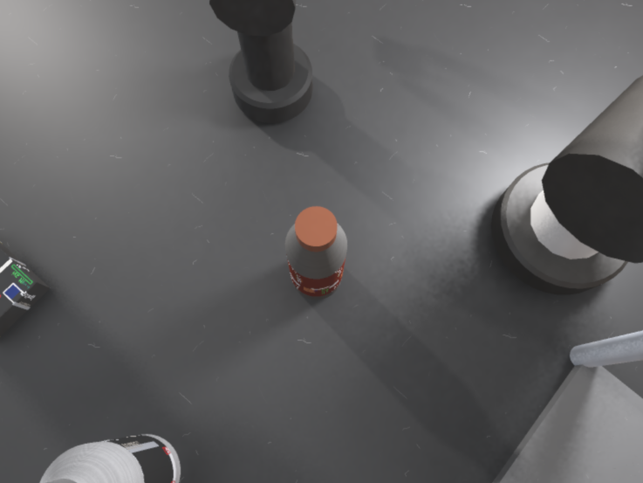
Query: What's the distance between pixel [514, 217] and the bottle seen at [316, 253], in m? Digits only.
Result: 0.212
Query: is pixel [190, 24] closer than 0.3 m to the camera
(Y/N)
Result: N
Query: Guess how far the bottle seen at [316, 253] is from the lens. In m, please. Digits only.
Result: 0.364
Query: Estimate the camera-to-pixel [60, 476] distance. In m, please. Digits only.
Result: 0.302
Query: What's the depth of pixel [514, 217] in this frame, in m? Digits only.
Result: 0.464
